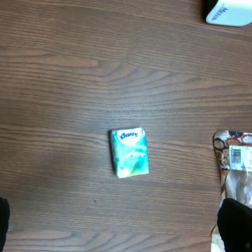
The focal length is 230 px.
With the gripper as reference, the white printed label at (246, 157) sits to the right.
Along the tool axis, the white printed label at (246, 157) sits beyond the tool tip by 26.3 cm.
